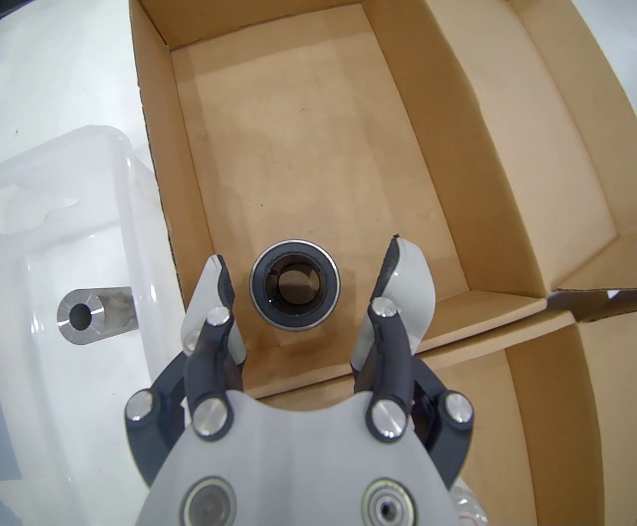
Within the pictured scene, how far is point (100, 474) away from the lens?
7.37 inches

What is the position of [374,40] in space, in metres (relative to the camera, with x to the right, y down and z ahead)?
(0.064, -0.208, 0.222)

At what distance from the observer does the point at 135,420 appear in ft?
0.219

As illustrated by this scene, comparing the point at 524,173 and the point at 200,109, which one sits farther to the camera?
the point at 200,109

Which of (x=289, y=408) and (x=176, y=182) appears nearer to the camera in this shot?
(x=289, y=408)

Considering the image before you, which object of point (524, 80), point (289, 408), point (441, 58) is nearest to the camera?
point (289, 408)

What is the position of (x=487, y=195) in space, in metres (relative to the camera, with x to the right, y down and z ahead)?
(0.121, -0.039, 0.156)

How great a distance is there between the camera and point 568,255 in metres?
0.144

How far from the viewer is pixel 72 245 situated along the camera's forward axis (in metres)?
0.209

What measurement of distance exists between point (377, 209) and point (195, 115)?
187mm

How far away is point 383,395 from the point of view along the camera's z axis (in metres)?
0.062

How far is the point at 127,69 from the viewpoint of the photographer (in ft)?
0.745

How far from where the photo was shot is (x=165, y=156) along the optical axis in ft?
0.534

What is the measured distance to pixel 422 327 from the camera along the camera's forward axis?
0.294 feet

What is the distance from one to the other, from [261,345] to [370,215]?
143mm

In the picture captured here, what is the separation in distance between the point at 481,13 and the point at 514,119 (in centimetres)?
12.6

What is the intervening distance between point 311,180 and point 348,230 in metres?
0.055

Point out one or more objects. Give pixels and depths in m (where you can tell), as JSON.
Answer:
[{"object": "black-and-silver ring bearing", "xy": [296, 286]}, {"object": "metal cylinder", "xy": [95, 314], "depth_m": 0.152}]
